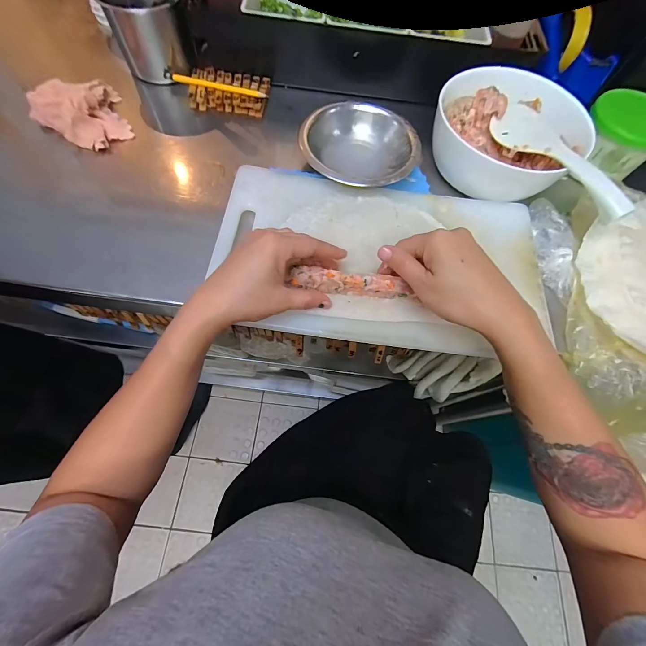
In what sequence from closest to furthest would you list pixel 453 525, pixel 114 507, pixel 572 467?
pixel 572 467 < pixel 114 507 < pixel 453 525

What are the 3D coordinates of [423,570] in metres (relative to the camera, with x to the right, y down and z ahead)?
(0.073, 0.181, 0.222)

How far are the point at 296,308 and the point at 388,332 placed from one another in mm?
99

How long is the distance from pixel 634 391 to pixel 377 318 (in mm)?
268

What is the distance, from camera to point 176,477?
97.3cm

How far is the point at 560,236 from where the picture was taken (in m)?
0.375

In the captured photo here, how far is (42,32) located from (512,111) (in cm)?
105.9

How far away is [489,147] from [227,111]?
36.7cm

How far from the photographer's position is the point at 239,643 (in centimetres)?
15.2

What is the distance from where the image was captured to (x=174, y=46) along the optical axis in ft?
1.428

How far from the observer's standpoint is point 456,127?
15.23 inches

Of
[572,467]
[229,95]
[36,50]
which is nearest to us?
[572,467]

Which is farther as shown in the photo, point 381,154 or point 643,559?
point 381,154

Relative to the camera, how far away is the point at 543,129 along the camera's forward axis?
0.369 meters

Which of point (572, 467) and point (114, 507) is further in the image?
point (114, 507)

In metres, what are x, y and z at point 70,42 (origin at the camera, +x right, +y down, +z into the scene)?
(-0.654, -0.727, 0.787)

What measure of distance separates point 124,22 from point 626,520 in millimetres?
750

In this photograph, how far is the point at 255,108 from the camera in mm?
438

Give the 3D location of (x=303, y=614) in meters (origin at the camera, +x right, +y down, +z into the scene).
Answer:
(-0.011, 0.165, 0.172)

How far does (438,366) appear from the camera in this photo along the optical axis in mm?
488

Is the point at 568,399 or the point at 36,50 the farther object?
the point at 36,50

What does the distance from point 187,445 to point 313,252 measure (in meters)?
0.978

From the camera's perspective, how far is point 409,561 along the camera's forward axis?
22.6cm
